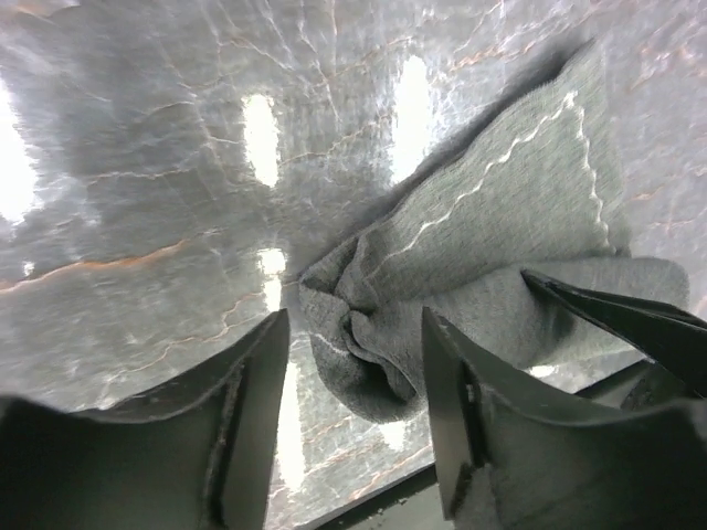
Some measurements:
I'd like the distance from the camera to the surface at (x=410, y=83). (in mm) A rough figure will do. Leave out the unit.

171

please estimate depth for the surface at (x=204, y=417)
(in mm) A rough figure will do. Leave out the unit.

71

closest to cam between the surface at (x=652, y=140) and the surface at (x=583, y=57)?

surface at (x=583, y=57)

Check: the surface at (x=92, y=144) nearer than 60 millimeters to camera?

Nope.

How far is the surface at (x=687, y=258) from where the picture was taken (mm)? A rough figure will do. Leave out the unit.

361

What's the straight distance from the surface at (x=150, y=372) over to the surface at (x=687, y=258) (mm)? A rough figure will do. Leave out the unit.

410

